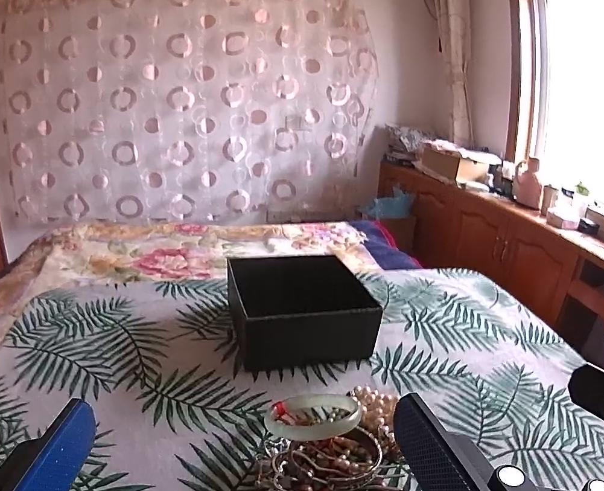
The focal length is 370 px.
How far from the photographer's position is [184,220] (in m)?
2.17

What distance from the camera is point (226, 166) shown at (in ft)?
7.04

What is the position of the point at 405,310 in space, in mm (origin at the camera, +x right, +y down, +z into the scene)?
(131, 78, 447)

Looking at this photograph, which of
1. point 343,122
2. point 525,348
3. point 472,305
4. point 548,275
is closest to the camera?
point 525,348

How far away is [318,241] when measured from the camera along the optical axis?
149.9 cm

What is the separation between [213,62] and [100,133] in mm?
757

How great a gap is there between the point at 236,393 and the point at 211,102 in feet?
6.54

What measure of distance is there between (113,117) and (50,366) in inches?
76.45

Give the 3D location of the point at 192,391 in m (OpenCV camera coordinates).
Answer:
(-0.090, 0.121, 0.282)

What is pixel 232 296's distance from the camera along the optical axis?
14.28 inches

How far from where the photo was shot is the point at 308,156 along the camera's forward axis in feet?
7.38

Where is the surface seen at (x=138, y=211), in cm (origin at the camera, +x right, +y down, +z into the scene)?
(-96.0, -22.1, 205.2)

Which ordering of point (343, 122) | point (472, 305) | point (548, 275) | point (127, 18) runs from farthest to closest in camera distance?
point (343, 122), point (127, 18), point (548, 275), point (472, 305)

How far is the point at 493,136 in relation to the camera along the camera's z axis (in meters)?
1.96

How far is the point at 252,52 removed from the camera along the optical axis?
1.95m

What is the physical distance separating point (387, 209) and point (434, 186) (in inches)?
11.94

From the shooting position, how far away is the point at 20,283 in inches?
33.30

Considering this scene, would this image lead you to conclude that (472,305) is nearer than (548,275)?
Yes

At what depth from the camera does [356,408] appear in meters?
0.25

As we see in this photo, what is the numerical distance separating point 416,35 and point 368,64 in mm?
478

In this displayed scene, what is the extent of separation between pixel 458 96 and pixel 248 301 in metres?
2.17

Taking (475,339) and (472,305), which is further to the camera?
(472,305)
